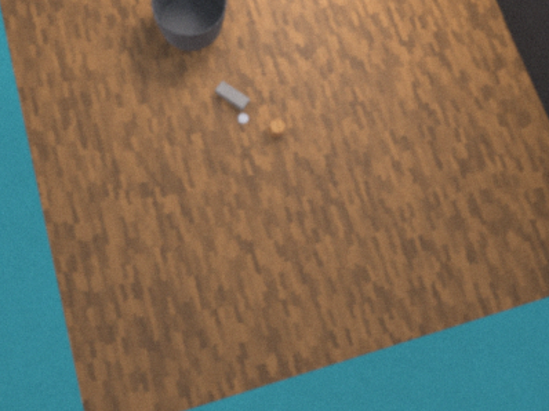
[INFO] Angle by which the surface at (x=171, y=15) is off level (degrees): 1
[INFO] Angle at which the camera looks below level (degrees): 79
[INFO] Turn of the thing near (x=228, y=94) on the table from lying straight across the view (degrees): 34
